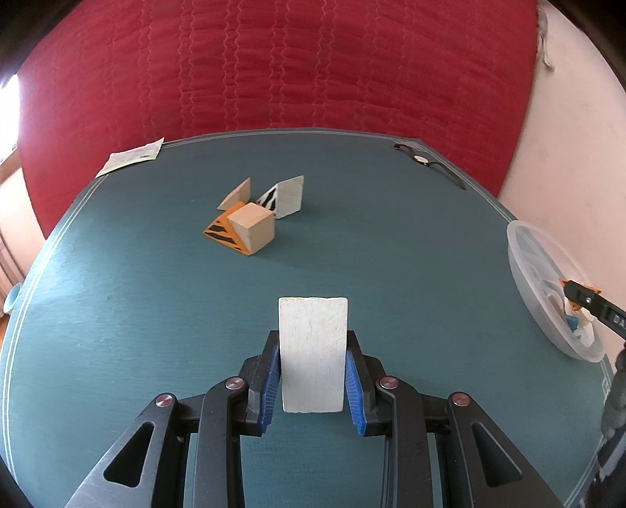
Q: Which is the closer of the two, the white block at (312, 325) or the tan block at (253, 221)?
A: the white block
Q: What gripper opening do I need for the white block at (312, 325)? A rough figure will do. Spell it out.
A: twenty-nine millimetres
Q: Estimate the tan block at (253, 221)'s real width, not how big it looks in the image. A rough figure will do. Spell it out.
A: thirty-three millimetres
